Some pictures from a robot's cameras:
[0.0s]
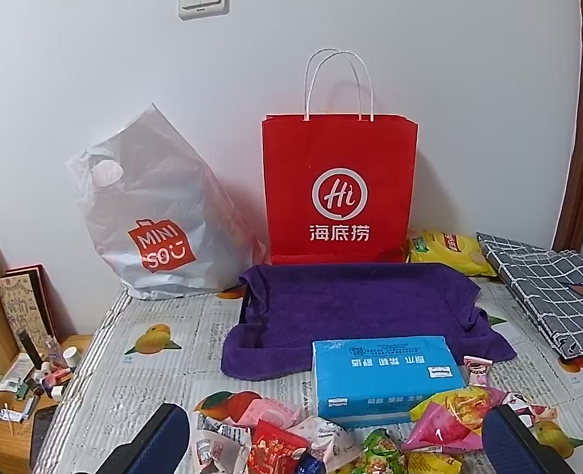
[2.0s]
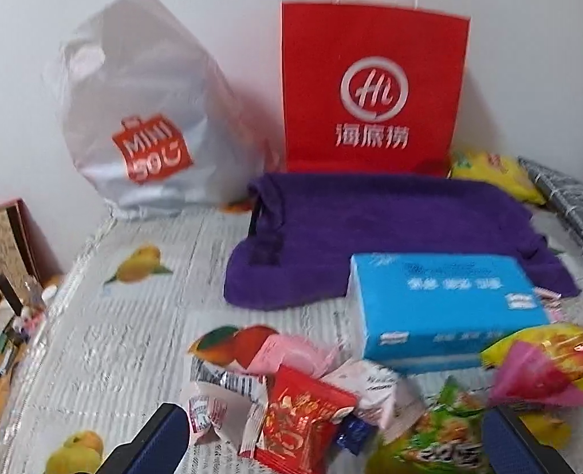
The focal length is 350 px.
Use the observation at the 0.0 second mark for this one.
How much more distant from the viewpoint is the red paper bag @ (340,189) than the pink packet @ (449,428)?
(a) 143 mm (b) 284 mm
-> b
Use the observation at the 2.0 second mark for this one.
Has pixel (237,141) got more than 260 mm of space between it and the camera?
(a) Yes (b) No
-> a
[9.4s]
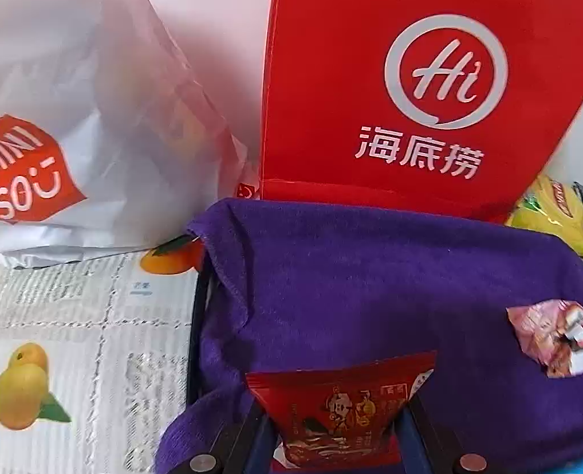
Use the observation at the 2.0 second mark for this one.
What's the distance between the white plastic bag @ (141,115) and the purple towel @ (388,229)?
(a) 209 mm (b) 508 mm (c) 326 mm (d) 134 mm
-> c
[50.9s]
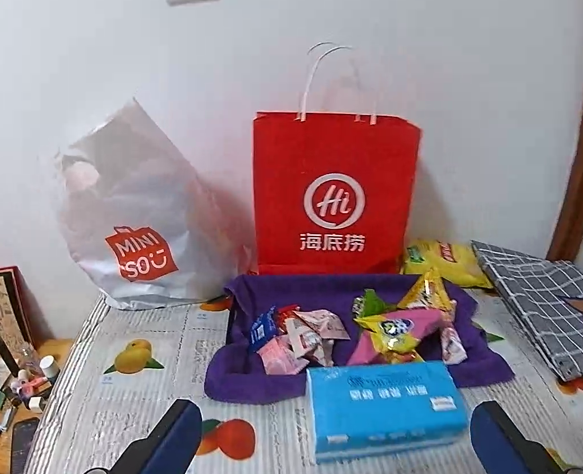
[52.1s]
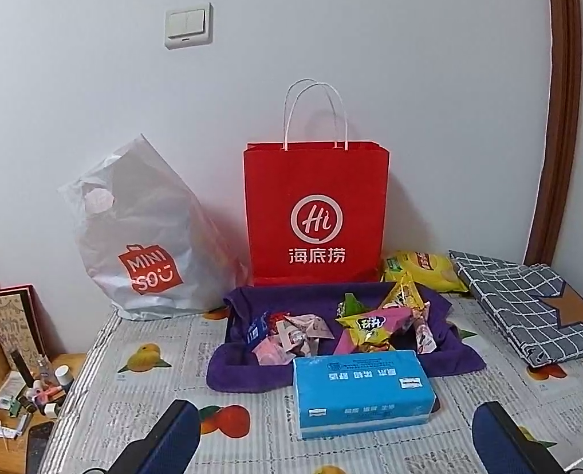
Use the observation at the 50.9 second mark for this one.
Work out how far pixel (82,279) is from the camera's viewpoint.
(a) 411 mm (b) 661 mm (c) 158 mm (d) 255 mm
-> b
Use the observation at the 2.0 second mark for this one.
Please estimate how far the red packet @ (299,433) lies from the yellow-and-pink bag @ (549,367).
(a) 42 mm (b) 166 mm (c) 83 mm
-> b
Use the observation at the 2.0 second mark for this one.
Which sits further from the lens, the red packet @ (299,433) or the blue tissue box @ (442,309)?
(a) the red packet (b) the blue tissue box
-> b
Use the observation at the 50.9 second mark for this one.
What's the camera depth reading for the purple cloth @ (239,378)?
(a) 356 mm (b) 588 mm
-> a
